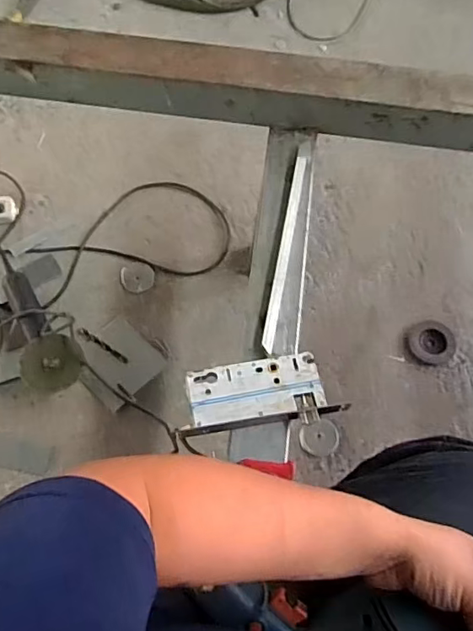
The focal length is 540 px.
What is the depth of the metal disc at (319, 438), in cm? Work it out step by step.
Edge pixels: (298, 438), (340, 438)
Real size ≈ 7.9 cm
Size in the image = 340 − 298 = 42 px
Distance = focal length × real size ÷ size in the image = 540 × 7.9 ÷ 42 = 101.6 cm
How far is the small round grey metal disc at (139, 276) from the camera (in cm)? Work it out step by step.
Edge pixels: (119, 278), (156, 278)
Real size ≈ 7.8 cm
Size in the image = 156 − 119 = 37 px
Distance = focal length × real size ÷ size in the image = 540 × 7.8 ÷ 37 = 113.8 cm
